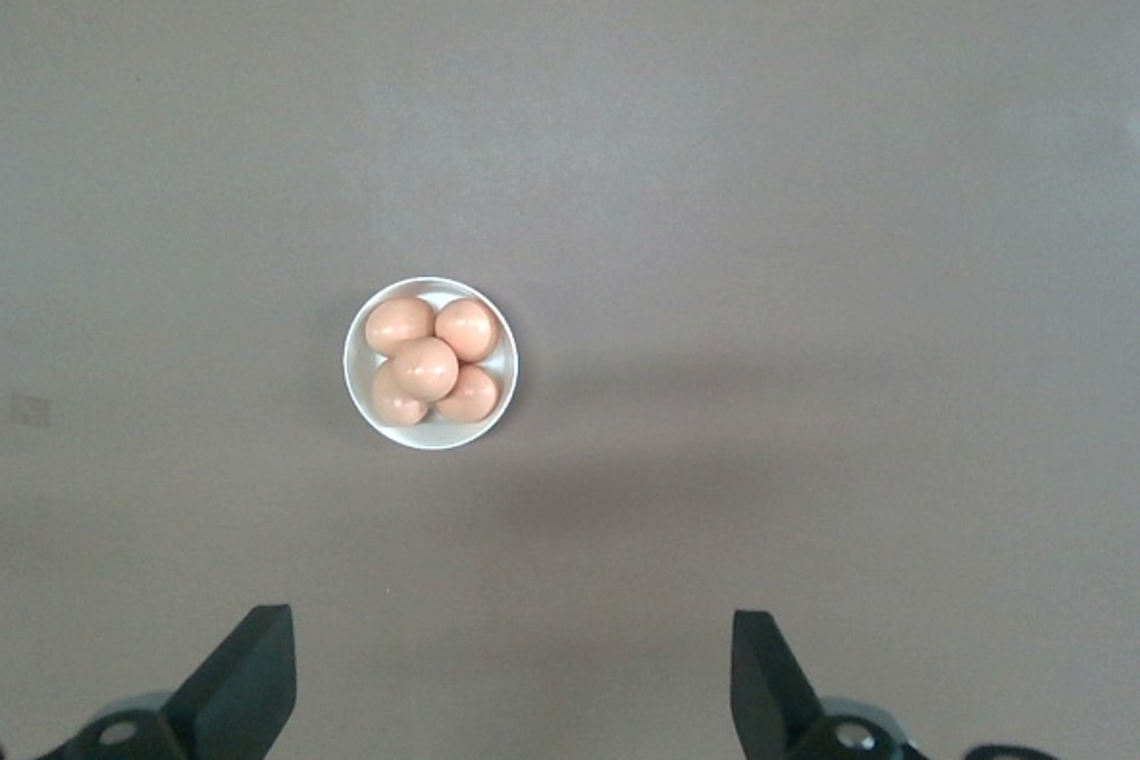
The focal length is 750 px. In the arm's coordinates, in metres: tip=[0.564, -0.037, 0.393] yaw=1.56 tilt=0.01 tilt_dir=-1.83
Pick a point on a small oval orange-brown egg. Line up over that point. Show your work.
Small oval orange-brown egg: pixel (470, 403)
Where the gripper would land: (556, 376)
Offset right in the picture ≈ -0.059 m
Offset up in the picture ≈ -0.011 m
Picture right, in the arm's axes = (cos(yaw), sin(yaw)) = (cos(1.56), sin(1.56)) = (0.011, 1.000)
Picture up, in the arm's axes = (-sin(yaw), cos(yaw)) = (-1.000, 0.011)
Move = offset right * picture right + offset up * picture up = -0.059 * (0.011, 1.000) + (-0.011) * (-1.000, 0.011) = (0.010, -0.059) m
Target = tip + move = (0.564, -0.037) + (0.010, -0.059) = (0.574, -0.096) m
Distance to move = sqrt(0.010^2 + (-0.059)^2) = 0.060 m
Lined up before moving (within 0.02 m)? 0.060 >= 0.02, so no
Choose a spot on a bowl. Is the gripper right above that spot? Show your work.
Bowl: pixel (436, 431)
Where the gripper would land: (556, 376)
Offset right in the picture ≈ -0.085 m
Offset up in the picture ≈ -0.033 m
Picture right, in the arm's axes = (cos(yaw), sin(yaw)) = (cos(1.56), sin(1.56)) = (0.011, 1.000)
Picture up, in the arm's axes = (-sin(yaw), cos(yaw)) = (-1.000, 0.011)
Move = offset right * picture right + offset up * picture up = -0.085 * (0.011, 1.000) + (-0.033) * (-1.000, 0.011) = (0.032, -0.085) m
Target = tip + move = (0.564, -0.037) + (0.032, -0.085) = (0.596, -0.122) m
Distance to move = sqrt(0.032^2 + (-0.085)^2) = 0.091 m
Lined up (within 0.02 m)? 0.091 >= 0.02, so no
